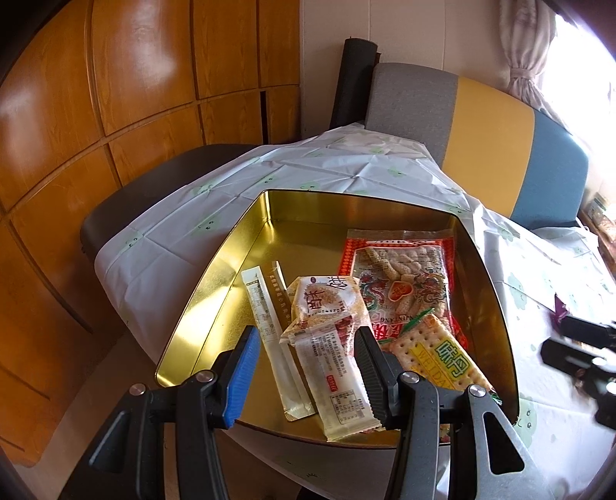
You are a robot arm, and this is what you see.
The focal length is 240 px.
> depth of the long white wrapper at pixel x=339, y=377
~15.0 centimeters
> How far is the sesame-snack packet at pixel x=327, y=300 from me, looking through this camera?
~20.1 centimeters
> i need the depth for the cracker pack at pixel x=439, y=354
~15.3 centimeters
> Of the gold tin at pixel x=216, y=277 and the point at x=421, y=365, which is a longer way from the camera?
the gold tin at pixel x=216, y=277
> does the point at x=174, y=229 sit closer to the lens than the point at x=461, y=334 does
Write 1 for yes and 0 for no.
0
> the depth at the point at x=404, y=110?
~76.8 centimeters
> What's the spatial distance between the sesame-snack packet at pixel x=327, y=300 and the cracker pack at pixel x=439, y=354?
~10.5 centimeters
> Pick the nearer of the point at x=288, y=242 and the point at x=217, y=184.
the point at x=288, y=242
